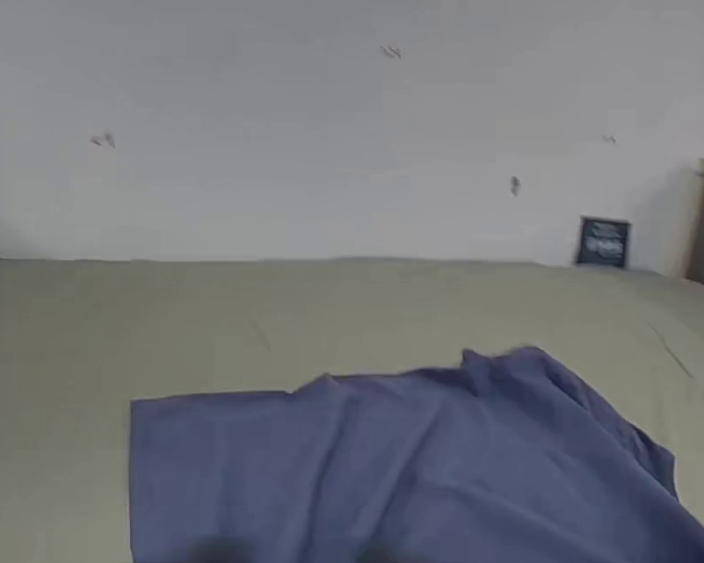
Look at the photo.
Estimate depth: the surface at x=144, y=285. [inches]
Approx. 34.5 inches

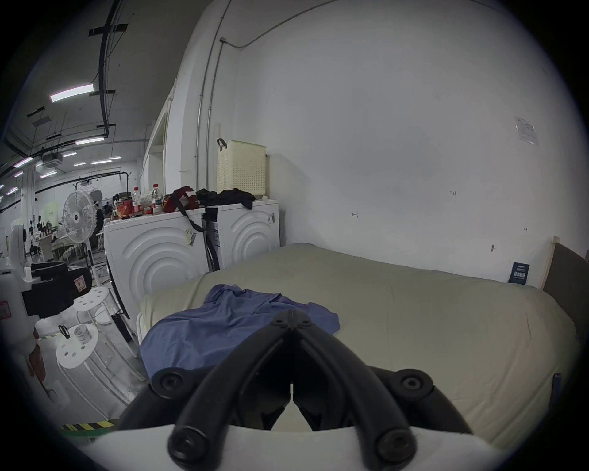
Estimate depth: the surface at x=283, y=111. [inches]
Approx. 51.8 inches

